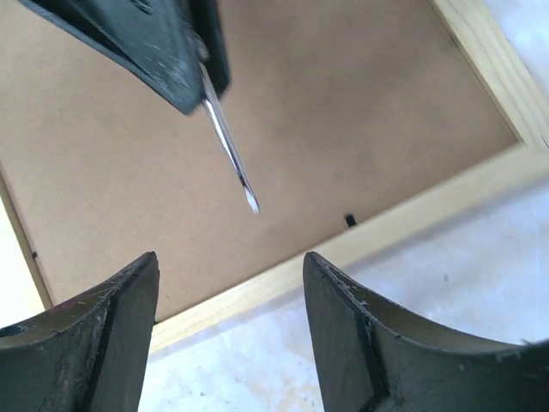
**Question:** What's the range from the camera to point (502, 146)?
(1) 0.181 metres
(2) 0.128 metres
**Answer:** (1) 0.181 metres

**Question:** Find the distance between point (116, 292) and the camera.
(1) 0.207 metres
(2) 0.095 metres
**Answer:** (2) 0.095 metres

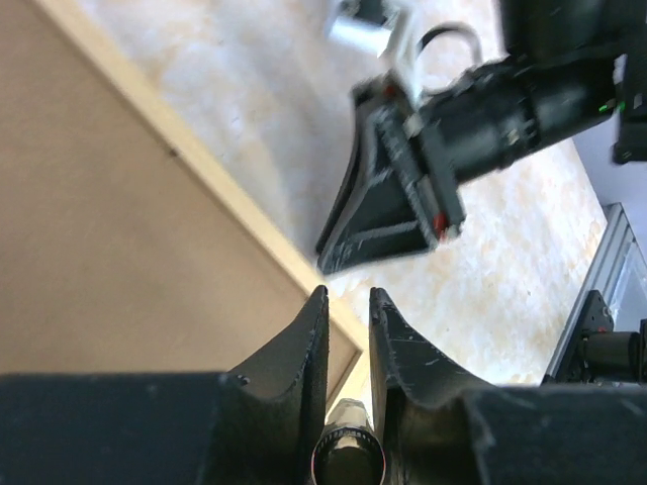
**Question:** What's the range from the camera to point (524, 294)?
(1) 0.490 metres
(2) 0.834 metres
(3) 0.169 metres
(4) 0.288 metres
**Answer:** (1) 0.490 metres

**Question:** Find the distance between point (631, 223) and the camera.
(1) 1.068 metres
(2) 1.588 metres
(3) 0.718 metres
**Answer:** (3) 0.718 metres

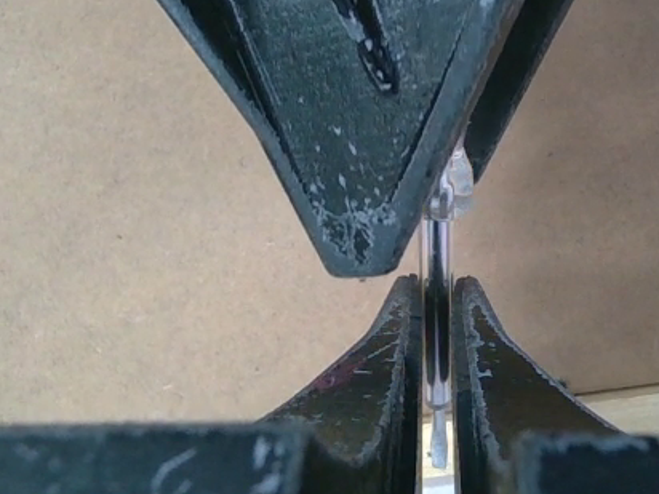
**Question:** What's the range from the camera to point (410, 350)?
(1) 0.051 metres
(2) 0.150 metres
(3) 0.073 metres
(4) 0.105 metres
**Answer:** (4) 0.105 metres

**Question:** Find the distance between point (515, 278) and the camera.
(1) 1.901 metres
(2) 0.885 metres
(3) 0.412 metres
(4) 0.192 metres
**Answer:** (4) 0.192 metres

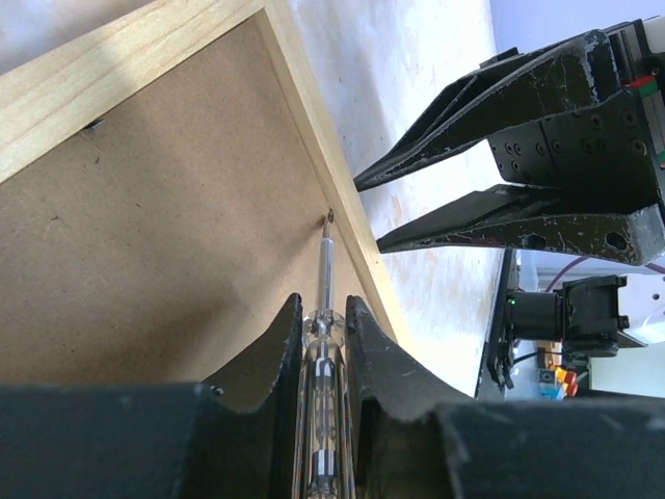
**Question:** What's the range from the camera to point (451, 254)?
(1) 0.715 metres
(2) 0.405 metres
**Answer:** (2) 0.405 metres

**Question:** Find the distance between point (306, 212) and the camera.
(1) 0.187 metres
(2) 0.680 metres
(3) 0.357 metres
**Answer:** (1) 0.187 metres

